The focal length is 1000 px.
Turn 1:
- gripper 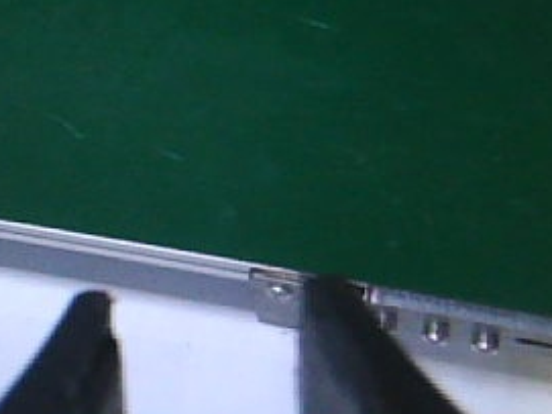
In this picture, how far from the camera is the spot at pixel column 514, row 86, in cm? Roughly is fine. 31 cm from the camera.
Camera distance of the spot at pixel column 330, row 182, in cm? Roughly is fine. The depth is 30 cm.
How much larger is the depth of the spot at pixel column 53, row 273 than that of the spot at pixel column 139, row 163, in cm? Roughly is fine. 6 cm more distance.
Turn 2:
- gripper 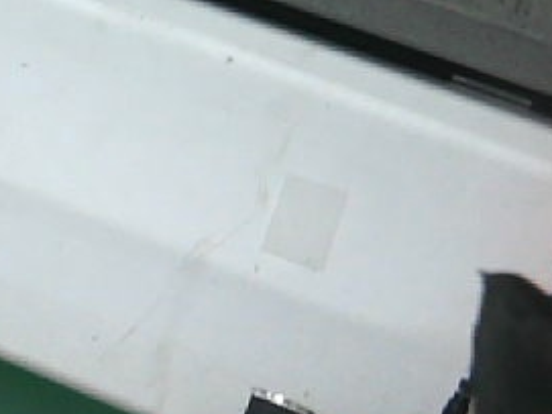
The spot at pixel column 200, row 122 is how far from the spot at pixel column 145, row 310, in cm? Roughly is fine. Approximately 9 cm.
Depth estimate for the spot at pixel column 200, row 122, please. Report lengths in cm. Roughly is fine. I'd say 48 cm.
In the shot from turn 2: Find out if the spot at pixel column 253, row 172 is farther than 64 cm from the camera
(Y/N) N
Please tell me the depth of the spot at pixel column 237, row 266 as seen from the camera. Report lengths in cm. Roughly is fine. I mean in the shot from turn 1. It's roughly 29 cm from the lens.
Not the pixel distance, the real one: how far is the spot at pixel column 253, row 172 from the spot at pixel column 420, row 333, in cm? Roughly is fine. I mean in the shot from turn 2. Roughly 10 cm in a straight line.
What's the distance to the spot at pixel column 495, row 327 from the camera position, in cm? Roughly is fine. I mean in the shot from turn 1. It's about 29 cm away.
